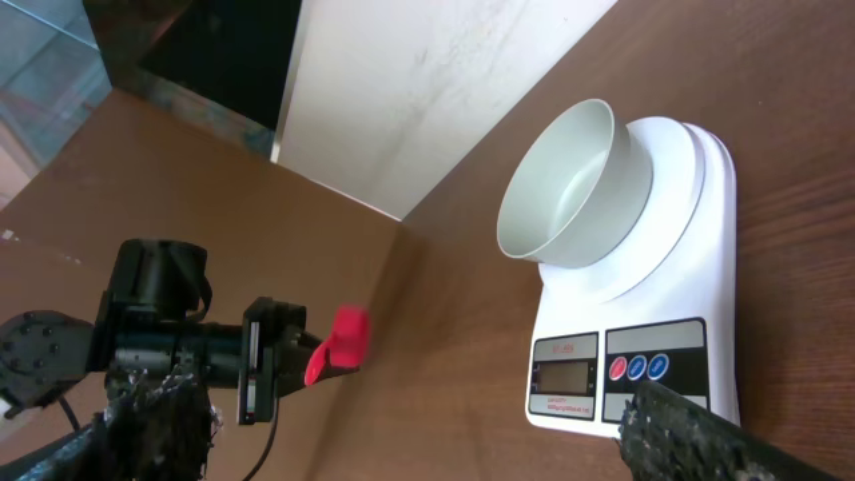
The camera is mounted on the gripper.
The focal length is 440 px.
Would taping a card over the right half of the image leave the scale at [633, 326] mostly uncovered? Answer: no
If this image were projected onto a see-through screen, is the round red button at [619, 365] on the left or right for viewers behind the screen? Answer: left
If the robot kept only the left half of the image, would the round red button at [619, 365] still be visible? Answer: no
